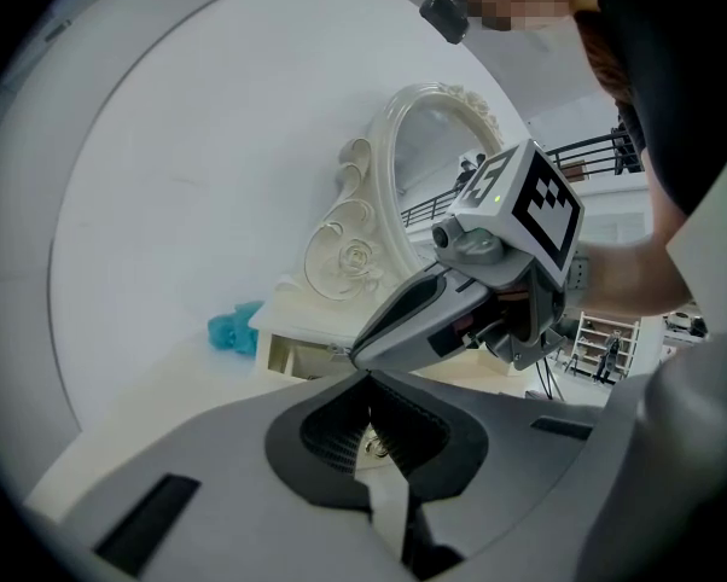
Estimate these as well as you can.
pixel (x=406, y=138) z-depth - 347mm.
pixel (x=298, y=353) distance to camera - 206mm.
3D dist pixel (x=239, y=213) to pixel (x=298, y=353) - 264mm.
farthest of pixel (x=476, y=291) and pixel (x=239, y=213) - Pixel (x=239, y=213).
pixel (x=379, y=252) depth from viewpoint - 332mm.
